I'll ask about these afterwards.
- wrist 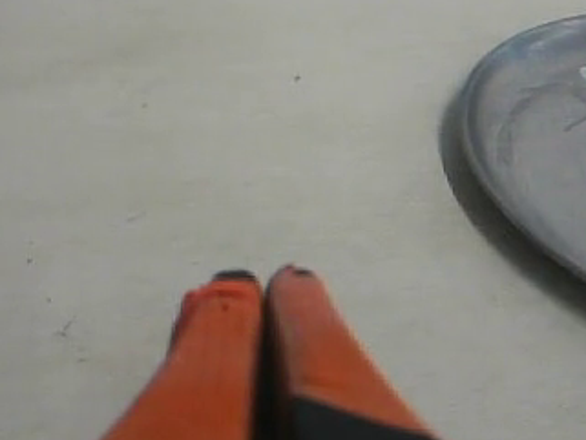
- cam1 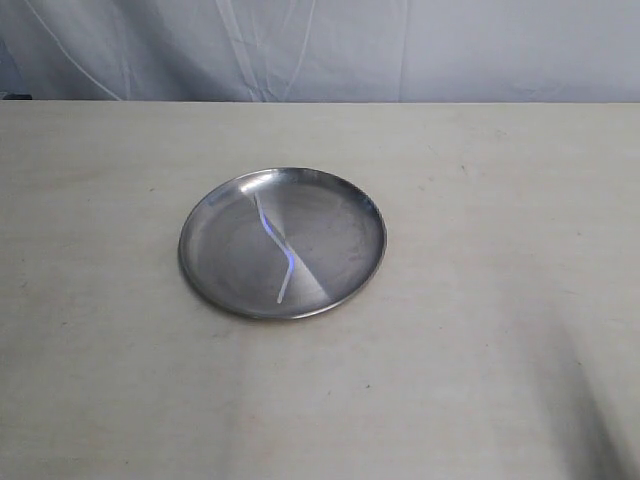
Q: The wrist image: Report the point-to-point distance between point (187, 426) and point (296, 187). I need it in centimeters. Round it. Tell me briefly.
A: roughly 33 centimetres
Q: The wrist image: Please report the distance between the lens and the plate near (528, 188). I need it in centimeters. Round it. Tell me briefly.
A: Close to 40 centimetres.
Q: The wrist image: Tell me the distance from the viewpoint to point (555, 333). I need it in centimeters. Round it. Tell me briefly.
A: I'd say 35 centimetres.
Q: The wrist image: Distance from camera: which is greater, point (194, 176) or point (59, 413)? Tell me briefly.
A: Point (194, 176).
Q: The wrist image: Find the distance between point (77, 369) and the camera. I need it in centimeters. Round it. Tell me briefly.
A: Depth: 33 centimetres.
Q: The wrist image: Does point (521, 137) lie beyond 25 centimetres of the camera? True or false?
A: true
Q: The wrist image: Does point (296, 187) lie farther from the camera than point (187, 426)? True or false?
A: true
